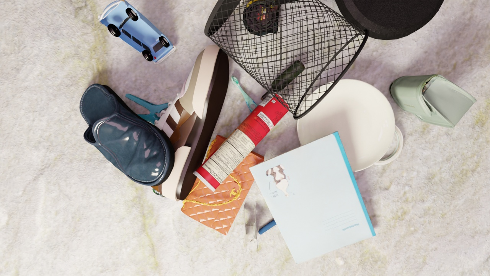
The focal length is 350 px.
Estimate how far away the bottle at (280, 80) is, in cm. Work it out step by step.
Edge pixels: (262, 99), (302, 62)
Real size across the line of sight: about 10.7 cm
Size in the image = sqrt((302 - 262)^2 + (99 - 62)^2) = 54 px
Depth = focal length * real size / size in the image = 350 * 10.7 / 54 = 69.4 cm
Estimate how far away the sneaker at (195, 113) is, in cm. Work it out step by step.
Edge pixels: (214, 45), (158, 195)
Real size across the line of sight: about 29.8 cm
Size in the image = sqrt((214 - 158)^2 + (195 - 45)^2) = 160 px
Depth = focal length * real size / size in the image = 350 * 29.8 / 160 = 65.2 cm
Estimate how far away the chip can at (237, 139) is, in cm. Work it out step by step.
Edge pixels: (282, 99), (202, 182)
Real size across the line of sight: about 21.5 cm
Size in the image = sqrt((282 - 202)^2 + (182 - 99)^2) = 115 px
Depth = focal length * real size / size in the image = 350 * 21.5 / 115 = 65.4 cm
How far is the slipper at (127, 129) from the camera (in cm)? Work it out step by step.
Edge pixels: (80, 99), (170, 173)
Real size across the line of sight: about 20.7 cm
Size in the image = sqrt((170 - 80)^2 + (173 - 99)^2) = 117 px
Depth = focal length * real size / size in the image = 350 * 20.7 / 117 = 61.9 cm
